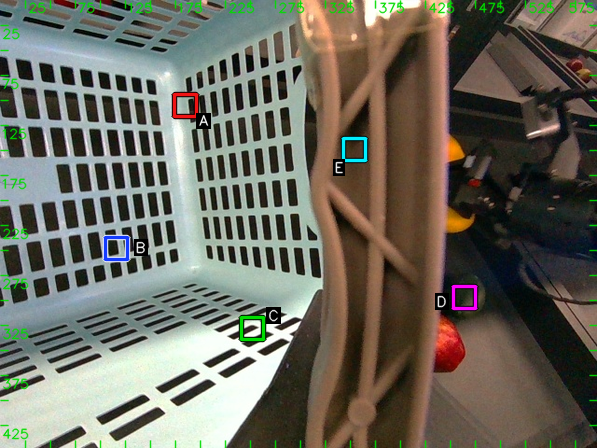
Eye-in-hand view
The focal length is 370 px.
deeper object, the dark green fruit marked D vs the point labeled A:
dark green fruit marked D
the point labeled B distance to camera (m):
0.318
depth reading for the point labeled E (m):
0.072
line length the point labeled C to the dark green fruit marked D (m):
0.448
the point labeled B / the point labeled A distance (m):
0.142
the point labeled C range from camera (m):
0.268
